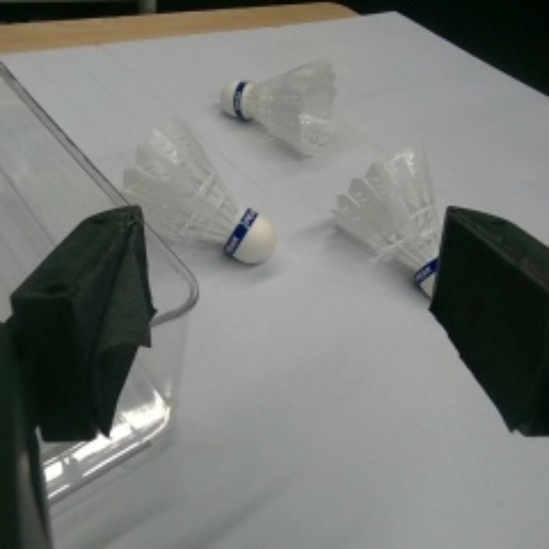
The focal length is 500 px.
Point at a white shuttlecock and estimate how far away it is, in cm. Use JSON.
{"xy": [287, 101], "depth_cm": 32.2}
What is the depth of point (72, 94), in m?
0.350
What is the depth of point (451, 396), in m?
0.227
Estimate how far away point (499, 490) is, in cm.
19.9
